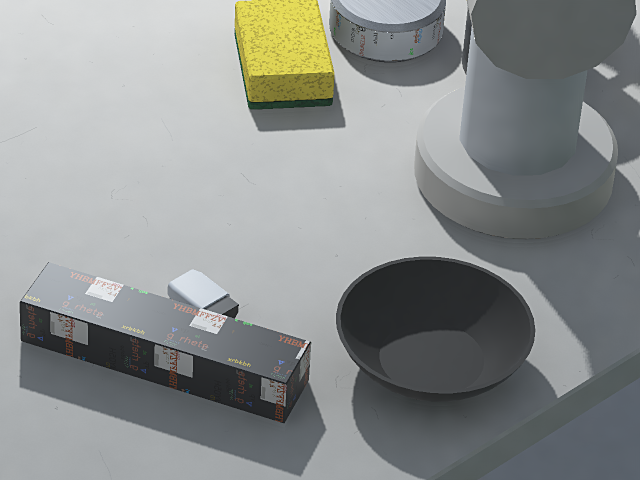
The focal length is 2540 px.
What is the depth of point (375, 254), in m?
1.704
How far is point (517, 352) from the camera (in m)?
1.607
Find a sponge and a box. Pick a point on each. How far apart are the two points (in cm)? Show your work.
Sponge: pixel (283, 54), depth ~ 181.6 cm
Box: pixel (165, 342), depth ~ 157.9 cm
Offset across the image ~ 20.8 cm
Depth offset = 181.6 - 157.9 = 23.7 cm
Straight-line distance = sqrt(offset across the image**2 + depth offset**2) = sqrt(20.8**2 + 23.7**2) = 31.5 cm
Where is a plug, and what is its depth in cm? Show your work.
Pixel: (202, 294)
Edges: (171, 281), (233, 300)
Span in the image = sqrt((233 - 171)**2 + (300 - 281)**2) = 65 px
Real span ~ 4.3 cm
Distance = focal length * real span / span in the image = 2540 * 4.3 / 65 = 168.0 cm
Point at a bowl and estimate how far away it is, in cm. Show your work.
Pixel: (435, 328)
Edges: (337, 329), (534, 329)
Span in the image = 534 - 337 = 197 px
Real span ~ 12.5 cm
Distance = focal length * real span / span in the image = 2540 * 12.5 / 197 = 161.2 cm
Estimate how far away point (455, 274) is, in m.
1.652
